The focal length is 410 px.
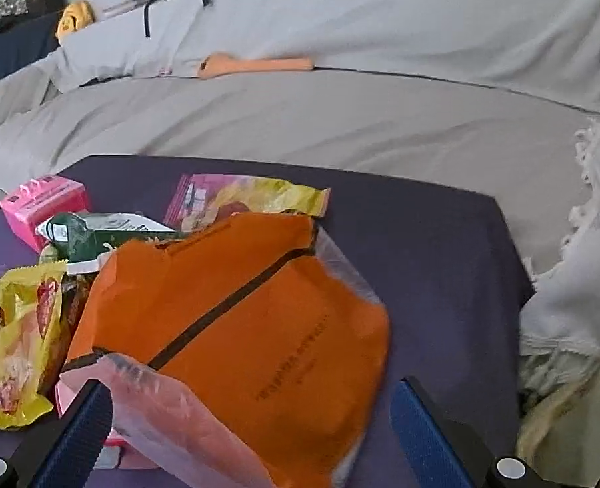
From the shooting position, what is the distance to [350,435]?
15.9 cm

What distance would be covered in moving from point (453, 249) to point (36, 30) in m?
2.423

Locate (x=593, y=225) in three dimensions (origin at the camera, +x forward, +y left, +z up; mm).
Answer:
(345, -304, 25)

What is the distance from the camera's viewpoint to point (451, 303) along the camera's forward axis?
0.240 m

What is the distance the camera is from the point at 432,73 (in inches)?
32.09

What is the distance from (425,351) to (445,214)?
5.75 inches

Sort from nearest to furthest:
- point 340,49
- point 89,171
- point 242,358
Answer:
point 242,358, point 89,171, point 340,49

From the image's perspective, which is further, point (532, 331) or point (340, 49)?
point (340, 49)

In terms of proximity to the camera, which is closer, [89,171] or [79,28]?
[89,171]

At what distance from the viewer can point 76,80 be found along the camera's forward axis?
65.56 inches

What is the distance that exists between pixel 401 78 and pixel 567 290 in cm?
64.1

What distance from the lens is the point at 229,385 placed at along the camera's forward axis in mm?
137

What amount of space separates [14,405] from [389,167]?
1.451 ft

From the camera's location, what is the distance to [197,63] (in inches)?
48.31

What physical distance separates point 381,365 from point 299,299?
5.5 cm

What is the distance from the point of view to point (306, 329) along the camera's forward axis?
0.182m

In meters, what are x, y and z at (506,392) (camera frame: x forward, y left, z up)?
(0.205, -0.121, -0.081)

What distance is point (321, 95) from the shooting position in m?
0.731

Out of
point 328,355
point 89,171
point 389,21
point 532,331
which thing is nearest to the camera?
point 328,355

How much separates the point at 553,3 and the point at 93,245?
34.31 inches

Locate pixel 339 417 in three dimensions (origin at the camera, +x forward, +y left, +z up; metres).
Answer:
(0.160, -0.017, -0.071)

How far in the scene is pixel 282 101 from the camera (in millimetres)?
732

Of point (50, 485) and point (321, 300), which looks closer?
point (50, 485)
